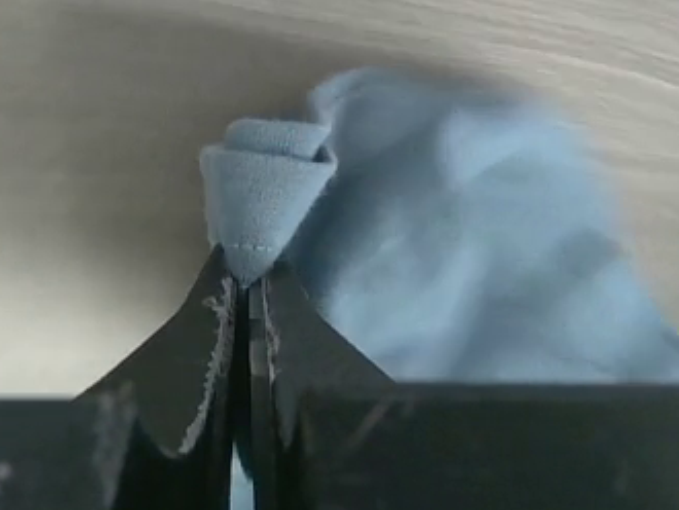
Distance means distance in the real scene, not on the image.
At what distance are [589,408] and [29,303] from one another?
0.589ft

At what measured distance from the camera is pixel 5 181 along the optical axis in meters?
0.18

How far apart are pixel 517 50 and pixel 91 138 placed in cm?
15.1

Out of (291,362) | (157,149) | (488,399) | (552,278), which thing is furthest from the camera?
(552,278)

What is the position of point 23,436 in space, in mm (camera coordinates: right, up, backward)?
(-13, -8, -33)

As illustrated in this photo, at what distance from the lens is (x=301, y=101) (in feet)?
0.74

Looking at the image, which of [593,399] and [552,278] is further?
[552,278]

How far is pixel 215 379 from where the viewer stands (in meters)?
0.09

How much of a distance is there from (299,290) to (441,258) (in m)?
0.14

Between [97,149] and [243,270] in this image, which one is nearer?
[243,270]

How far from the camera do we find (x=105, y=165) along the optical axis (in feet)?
0.64

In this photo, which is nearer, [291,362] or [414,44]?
[291,362]

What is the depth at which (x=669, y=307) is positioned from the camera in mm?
373

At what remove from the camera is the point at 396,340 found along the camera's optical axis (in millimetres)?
262

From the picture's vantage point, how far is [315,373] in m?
0.09

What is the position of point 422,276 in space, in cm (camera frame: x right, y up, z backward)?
(2.6, -0.6, -26.2)

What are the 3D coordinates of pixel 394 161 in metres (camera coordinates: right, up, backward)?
(0.016, 0.029, -0.246)

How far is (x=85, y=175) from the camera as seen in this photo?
0.19 meters

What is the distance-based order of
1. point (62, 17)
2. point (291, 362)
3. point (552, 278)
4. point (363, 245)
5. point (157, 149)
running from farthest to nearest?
point (552, 278)
point (363, 245)
point (157, 149)
point (62, 17)
point (291, 362)

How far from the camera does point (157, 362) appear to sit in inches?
3.66

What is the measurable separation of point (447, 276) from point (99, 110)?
12.8 centimetres

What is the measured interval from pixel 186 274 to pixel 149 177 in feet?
0.10
